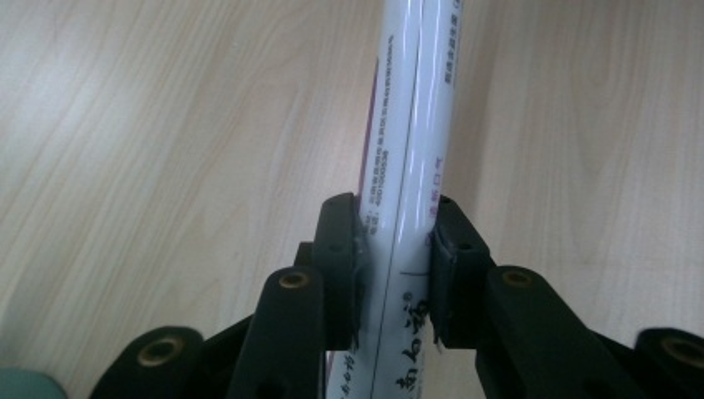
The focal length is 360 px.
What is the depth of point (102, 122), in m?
0.213
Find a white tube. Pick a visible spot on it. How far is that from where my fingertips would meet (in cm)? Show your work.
Where the fingertips would meet: at (382, 223), depth ≈ 11.4 cm
White tube: at (377, 369), depth ≈ 8.5 cm
Ahead = object depth - fingertip depth = 8.5 - 11.4 = -2.9 cm
Right of the fingertips ≈ -0.4 cm
Down from the fingertips ≈ 3.3 cm
Total distance = √(ahead² + right² + down²) = √((-2.9)² + (-0.4)² + 3.3²) = 4.4 cm
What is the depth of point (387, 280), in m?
0.083
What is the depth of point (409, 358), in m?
0.085
